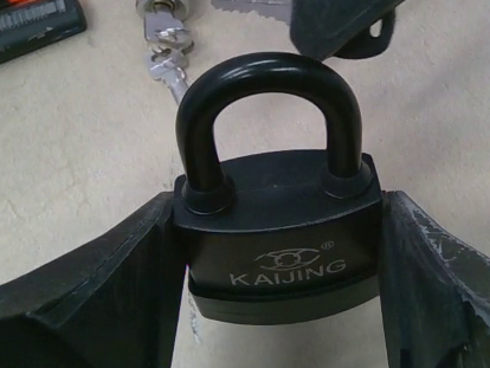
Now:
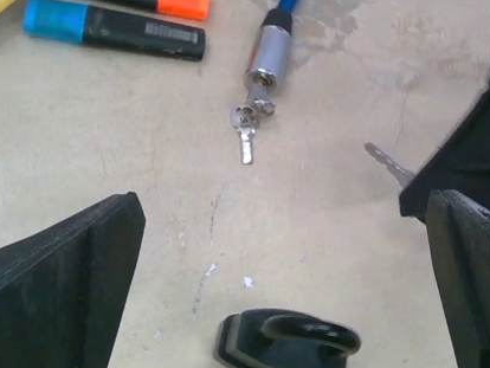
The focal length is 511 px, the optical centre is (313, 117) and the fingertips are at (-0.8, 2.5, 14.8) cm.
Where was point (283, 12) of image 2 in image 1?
out of view
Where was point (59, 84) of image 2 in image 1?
out of view
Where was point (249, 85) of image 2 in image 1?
[144, 21]
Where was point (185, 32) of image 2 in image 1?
[46, 5]
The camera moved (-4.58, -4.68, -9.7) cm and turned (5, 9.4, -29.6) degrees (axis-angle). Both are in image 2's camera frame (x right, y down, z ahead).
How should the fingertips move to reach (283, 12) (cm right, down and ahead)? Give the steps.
Match in image 1: out of view, so can't triangulate
Depth ≈ 35.4 cm
Right of the camera = (x - centre x) · depth / focal length = (283 - 313) · 35.4 / 511 = -2.1 cm
Down from the camera = (y - centre y) · depth / focal length = (12 - 117) · 35.4 / 511 = -7.3 cm
From the fingertips = (right, down, depth) - fingertips = (-2.1, -7.3, 35.4) - (-0.8, 2.5, 14.8) = (-1.3, -9.8, 20.6) cm
Between the fingers? no
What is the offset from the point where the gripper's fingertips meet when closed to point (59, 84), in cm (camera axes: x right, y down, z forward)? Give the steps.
Match in image 1: out of view, so can't triangulate
Depth ≈ 29.4 cm
Right of the camera = (x - centre x) · depth / focal length = (59 - 313) · 29.4 / 511 = -14.6 cm
Down from the camera = (y - centre y) · depth / focal length = (84 - 117) · 29.4 / 511 = -1.9 cm
From the fingertips = (right, down, depth) - fingertips = (-14.6, -1.9, 29.4) - (-0.8, 2.5, 14.8) = (-13.8, -4.4, 14.6) cm
Between the fingers? no
